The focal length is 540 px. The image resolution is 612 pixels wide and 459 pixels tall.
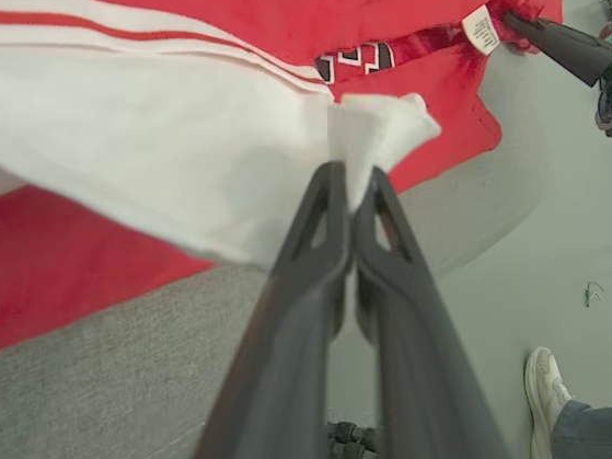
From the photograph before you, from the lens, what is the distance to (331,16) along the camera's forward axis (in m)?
0.254

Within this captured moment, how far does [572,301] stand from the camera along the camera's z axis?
1.438 metres

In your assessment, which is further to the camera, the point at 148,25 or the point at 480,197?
the point at 480,197

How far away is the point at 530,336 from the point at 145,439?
115.4 centimetres

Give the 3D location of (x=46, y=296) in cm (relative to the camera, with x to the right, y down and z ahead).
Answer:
(-7.6, 1.9, 16.1)

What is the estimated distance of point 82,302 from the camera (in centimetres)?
17.0

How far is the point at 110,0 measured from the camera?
0.539ft

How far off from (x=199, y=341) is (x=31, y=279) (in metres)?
0.072

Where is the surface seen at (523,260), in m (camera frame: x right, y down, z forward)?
(0.513, 0.072, 1.255)

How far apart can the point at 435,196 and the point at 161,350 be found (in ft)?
0.736

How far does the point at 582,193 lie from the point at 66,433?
1.826 metres

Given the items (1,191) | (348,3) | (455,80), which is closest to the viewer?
(1,191)

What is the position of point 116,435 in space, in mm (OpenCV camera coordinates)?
(-63, 68, 188)

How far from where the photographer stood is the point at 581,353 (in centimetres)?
140.7

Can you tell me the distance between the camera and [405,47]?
12.39 inches

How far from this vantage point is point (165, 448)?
206 mm

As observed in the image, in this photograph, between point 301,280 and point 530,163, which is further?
point 530,163

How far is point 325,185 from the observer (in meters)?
0.098

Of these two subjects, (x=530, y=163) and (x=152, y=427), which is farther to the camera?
(x=530, y=163)

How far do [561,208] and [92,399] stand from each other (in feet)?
5.126

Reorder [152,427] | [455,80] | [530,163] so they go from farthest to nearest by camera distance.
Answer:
[530,163] > [455,80] > [152,427]

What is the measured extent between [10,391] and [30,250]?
40 millimetres

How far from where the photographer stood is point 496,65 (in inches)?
19.37
